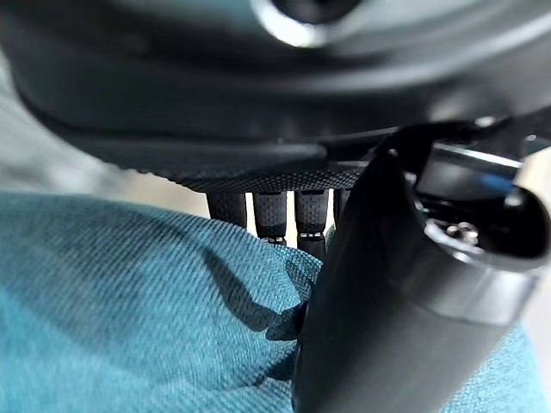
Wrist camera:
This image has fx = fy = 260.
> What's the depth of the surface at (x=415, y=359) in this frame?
About 64 mm.
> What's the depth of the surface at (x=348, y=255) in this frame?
About 72 mm.
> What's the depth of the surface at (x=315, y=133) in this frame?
About 61 mm.
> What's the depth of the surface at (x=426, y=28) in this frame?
About 43 mm.
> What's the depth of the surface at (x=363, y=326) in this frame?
About 68 mm.
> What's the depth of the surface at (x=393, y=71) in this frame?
About 47 mm.
